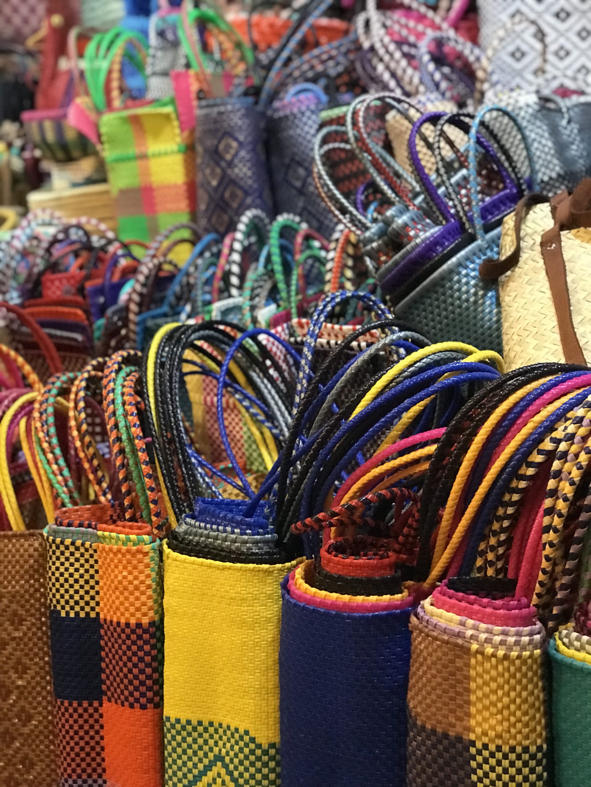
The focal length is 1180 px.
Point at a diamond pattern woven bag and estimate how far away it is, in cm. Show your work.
Pixel: (297, 159)
Endpoints: (287, 96), (308, 225)
Span in pixels = sqrt((308 - 287)^2 + (225 - 96)^2) = 131 px
Physical span: about 31.8 cm
Distance = focal length * physical span / span in pixels = 1180 * 31.8 / 131 = 286.4 cm
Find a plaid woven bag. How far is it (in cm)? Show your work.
Pixel: (148, 168)
Endpoints: (142, 107), (156, 235)
Span in pixels = sqrt((156 - 142)^2 + (235 - 107)^2) = 129 px
Physical span: about 33.4 cm
Distance = focal length * physical span / span in pixels = 1180 * 33.4 / 129 = 305.5 cm
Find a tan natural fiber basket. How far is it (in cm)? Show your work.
Pixel: (77, 202)
Endpoints: (27, 196), (114, 206)
Span in pixels = sqrt((114 - 27)^2 + (206 - 196)^2) = 88 px
Physical span: about 24.9 cm
Distance = focal length * physical span / span in pixels = 1180 * 24.9 / 88 = 333.9 cm
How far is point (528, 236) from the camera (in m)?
2.09
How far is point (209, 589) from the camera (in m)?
1.91
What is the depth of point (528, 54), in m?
2.87
